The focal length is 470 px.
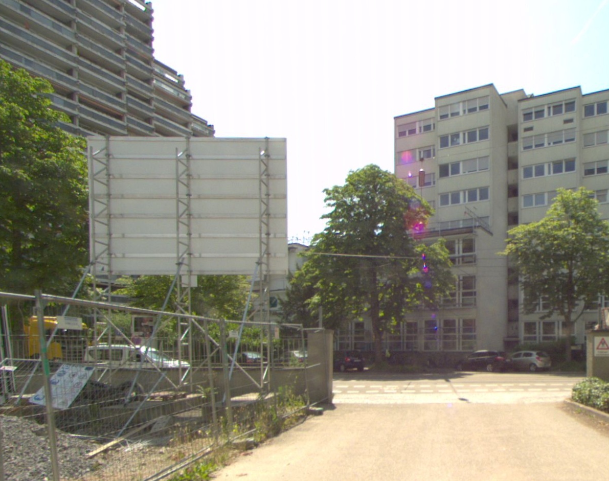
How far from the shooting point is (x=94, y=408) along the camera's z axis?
10.5m

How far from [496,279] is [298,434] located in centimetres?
3638

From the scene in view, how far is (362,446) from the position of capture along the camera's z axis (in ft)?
24.1

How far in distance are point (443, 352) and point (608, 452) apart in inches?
1299

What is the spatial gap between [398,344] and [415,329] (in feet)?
6.66

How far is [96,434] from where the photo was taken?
9.58 metres

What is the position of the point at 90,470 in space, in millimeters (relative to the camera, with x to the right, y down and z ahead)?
(-3028, 3337, 7328)

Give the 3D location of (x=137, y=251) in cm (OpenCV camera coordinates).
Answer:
(-397, 42, 1376)

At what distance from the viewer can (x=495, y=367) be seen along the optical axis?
1103 inches

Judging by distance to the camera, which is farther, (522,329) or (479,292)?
(522,329)

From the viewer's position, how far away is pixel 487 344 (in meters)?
37.3

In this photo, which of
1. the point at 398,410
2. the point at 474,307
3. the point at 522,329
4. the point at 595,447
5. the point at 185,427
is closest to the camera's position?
the point at 595,447

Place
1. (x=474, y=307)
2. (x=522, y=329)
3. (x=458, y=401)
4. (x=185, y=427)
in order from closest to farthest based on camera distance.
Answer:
(x=185, y=427)
(x=458, y=401)
(x=474, y=307)
(x=522, y=329)

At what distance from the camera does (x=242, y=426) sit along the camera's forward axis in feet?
28.6

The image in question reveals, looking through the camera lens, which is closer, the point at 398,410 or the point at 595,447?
the point at 595,447

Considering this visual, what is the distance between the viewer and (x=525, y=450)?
6.14 meters

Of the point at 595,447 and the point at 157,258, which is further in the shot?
the point at 157,258

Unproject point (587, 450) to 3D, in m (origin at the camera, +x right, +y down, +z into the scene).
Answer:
(4.22, 3.06, 5.82)

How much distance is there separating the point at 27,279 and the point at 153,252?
286 inches

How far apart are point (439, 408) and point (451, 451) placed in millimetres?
5059

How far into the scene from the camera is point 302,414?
32.7ft

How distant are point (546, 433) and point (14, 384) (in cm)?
1295

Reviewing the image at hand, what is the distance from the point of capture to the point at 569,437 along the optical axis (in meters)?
6.78
